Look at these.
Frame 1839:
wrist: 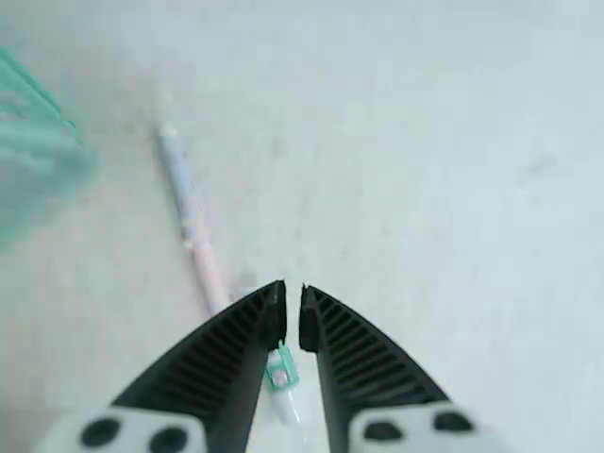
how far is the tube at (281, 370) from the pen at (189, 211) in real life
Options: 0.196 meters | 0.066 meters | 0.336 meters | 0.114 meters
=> 0.114 meters
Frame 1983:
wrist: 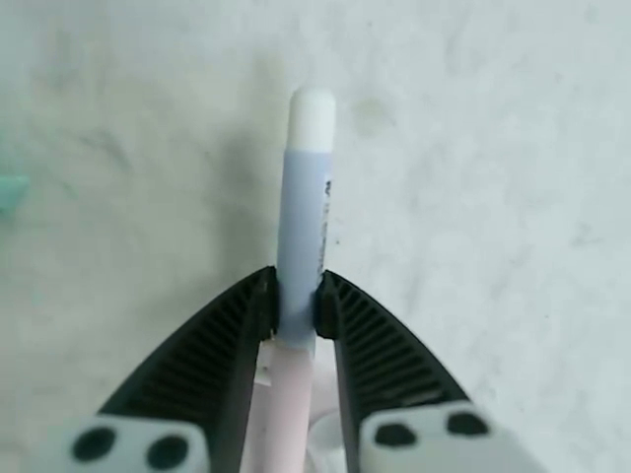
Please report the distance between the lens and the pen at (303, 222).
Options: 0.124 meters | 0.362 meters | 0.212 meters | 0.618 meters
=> 0.124 meters
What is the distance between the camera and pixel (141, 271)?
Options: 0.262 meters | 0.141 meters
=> 0.141 meters
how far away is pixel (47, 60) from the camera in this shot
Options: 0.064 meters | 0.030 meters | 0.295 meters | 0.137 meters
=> 0.137 meters
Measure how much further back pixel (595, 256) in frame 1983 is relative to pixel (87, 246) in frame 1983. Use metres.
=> 0.021 meters
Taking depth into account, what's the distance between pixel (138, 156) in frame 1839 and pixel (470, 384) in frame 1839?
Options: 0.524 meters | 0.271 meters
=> 0.271 meters
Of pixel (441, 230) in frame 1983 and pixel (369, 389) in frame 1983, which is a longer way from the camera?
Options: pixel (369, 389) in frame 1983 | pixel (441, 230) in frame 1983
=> pixel (441, 230) in frame 1983
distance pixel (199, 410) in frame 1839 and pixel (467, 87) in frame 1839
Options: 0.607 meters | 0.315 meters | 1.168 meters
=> 0.315 meters
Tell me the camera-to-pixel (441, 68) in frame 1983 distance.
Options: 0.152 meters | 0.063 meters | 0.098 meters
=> 0.152 meters
